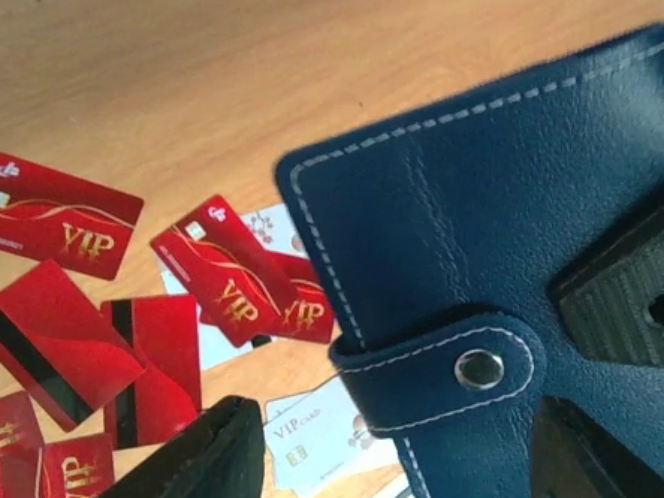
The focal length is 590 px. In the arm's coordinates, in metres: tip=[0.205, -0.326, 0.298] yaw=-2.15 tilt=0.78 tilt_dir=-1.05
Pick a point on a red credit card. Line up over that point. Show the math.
Red credit card: pixel (33, 211)
Going straight down, the gripper lands at: (204, 376)
Error right in the picture ~ -0.103 m
Error up in the picture ~ 0.092 m
Picture right, in the arm's axes = (cos(yaw), sin(yaw)) = (cos(-2.15), sin(-2.15)) = (-0.547, -0.837)
Picture up, in the arm's axes = (-sin(yaw), cos(yaw)) = (0.837, -0.547)
Move = error right * picture right + error up * picture up = -0.103 * (-0.547, -0.837) + 0.092 * (0.837, -0.547) = (0.133, 0.036) m
Goal = tip + move = (0.205, -0.326) + (0.133, 0.036) = (0.338, -0.290) m
Distance to move = sqrt(0.133**2 + 0.036**2) = 0.138 m
Lined up already (within 0.02 m)? 0.138 >= 0.02, so no
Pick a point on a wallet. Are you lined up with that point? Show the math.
Wallet: pixel (443, 216)
Going straight down, the gripper lands at: (204, 376)
Error right in the picture ~ 0.009 m
Error up in the picture ~ 0.037 m
Picture right, in the arm's axes = (cos(yaw), sin(yaw)) = (cos(-2.15), sin(-2.15)) = (-0.547, -0.837)
Picture up, in the arm's axes = (-sin(yaw), cos(yaw)) = (0.837, -0.547)
Move = error right * picture right + error up * picture up = 0.009 * (-0.547, -0.837) + 0.037 * (0.837, -0.547) = (0.026, -0.028) m
Goal = tip + move = (0.205, -0.326) + (0.026, -0.028) = (0.231, -0.354) m
Distance to move = sqrt(0.026**2 + (-0.028)**2) = 0.038 m
Lined up (within 0.02 m)? 0.038 >= 0.02, so no
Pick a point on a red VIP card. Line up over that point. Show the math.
Red VIP card: pixel (41, 325)
Going straight down, the gripper lands at: (204, 376)
Error right in the picture ~ -0.091 m
Error up in the picture ~ 0.028 m
Picture right, in the arm's axes = (cos(yaw), sin(yaw)) = (cos(-2.15), sin(-2.15)) = (-0.547, -0.837)
Picture up, in the arm's axes = (-sin(yaw), cos(yaw)) = (0.837, -0.547)
Move = error right * picture right + error up * picture up = -0.091 * (-0.547, -0.837) + 0.028 * (0.837, -0.547) = (0.073, 0.061) m
Goal = tip + move = (0.205, -0.326) + (0.073, 0.061) = (0.278, -0.265) m
Distance to move = sqrt(0.073**2 + 0.061**2) = 0.095 m
Lined up already (within 0.02 m)? 0.095 >= 0.02, so no
